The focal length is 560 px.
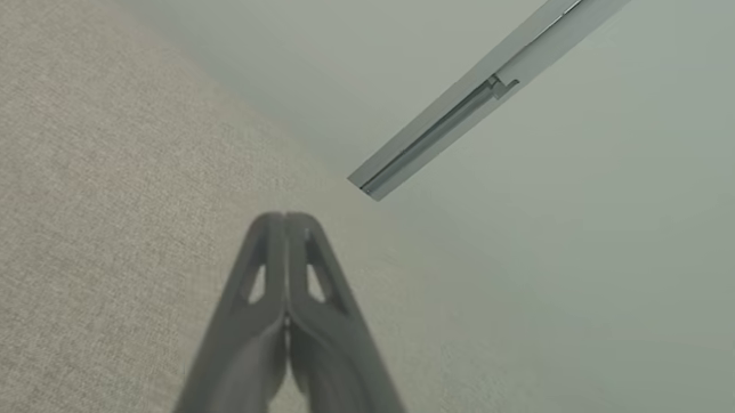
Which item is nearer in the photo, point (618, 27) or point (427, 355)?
point (427, 355)

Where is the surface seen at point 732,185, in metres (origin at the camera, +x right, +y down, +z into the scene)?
(0.519, -0.032, 0.876)

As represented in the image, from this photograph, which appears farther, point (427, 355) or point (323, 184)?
point (323, 184)

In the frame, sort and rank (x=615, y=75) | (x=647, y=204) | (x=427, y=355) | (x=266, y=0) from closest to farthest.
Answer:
1. (x=427, y=355)
2. (x=266, y=0)
3. (x=615, y=75)
4. (x=647, y=204)

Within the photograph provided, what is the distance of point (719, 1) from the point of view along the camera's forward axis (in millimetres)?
718

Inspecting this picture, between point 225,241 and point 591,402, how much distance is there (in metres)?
0.44

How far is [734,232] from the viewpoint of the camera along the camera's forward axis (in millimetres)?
925

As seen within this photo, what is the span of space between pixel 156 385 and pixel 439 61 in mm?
599

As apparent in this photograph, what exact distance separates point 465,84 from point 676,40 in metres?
0.27

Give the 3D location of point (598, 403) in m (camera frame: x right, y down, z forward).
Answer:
(0.223, 0.192, 0.605)

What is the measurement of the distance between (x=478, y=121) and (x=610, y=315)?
445mm

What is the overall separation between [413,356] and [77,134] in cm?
22.8

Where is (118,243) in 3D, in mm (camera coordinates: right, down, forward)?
(-104, 16, 228)

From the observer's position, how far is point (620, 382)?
1.12 meters

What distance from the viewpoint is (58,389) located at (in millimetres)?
174

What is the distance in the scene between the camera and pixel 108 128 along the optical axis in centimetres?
26.9

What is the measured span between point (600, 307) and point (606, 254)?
112 mm

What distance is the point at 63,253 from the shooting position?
0.20m

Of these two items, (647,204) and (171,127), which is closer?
(171,127)

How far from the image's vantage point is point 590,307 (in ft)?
3.30

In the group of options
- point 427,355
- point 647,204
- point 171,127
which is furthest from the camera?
point 647,204

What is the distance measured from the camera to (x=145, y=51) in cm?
35.9

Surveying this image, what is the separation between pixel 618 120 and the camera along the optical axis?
805 millimetres
